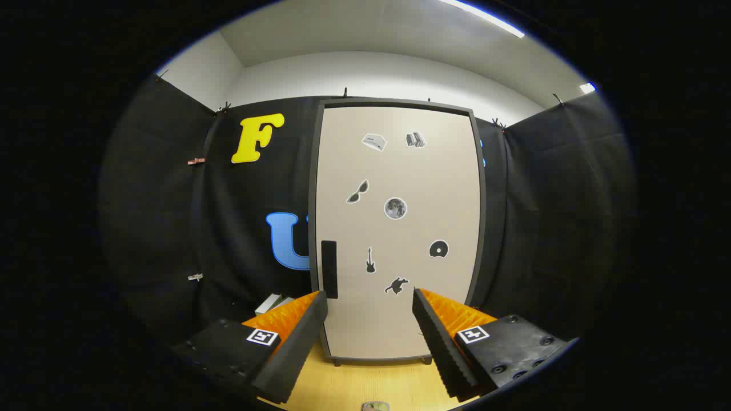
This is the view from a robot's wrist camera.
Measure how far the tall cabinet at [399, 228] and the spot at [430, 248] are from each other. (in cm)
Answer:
Roughly 8.3 centimeters.
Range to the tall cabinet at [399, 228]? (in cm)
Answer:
The depth is 36.4 centimeters.
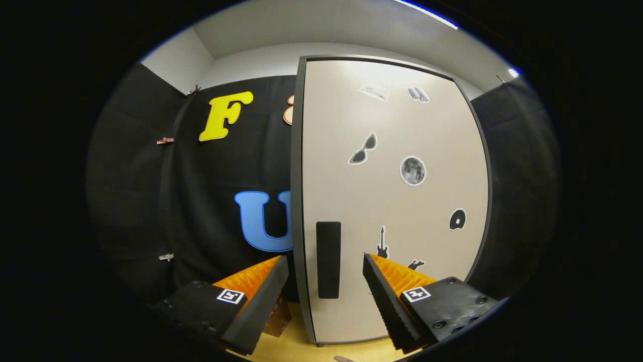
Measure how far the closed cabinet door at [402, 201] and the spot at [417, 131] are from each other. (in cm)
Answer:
Roughly 12.9 centimeters.
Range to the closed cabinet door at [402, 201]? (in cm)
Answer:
The depth is 21.3 centimeters.
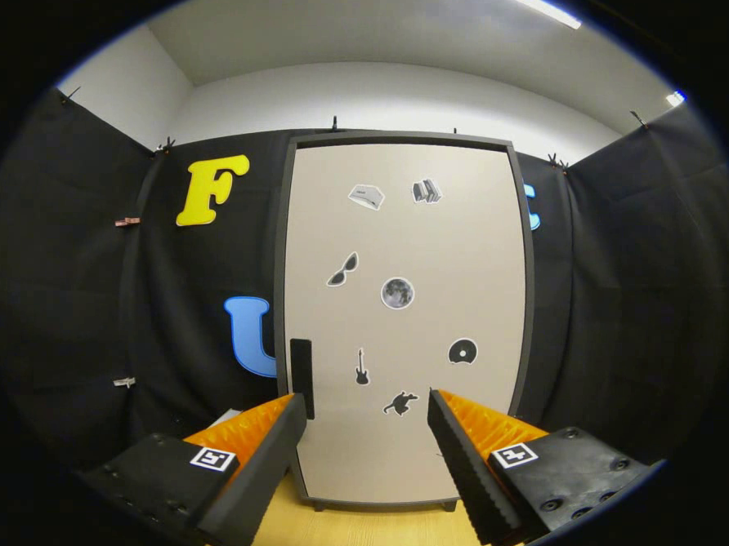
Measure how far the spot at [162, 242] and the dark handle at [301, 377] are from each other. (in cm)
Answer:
Roughly 84.6 centimeters.
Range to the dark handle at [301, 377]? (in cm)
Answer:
The depth is 34.9 centimeters.
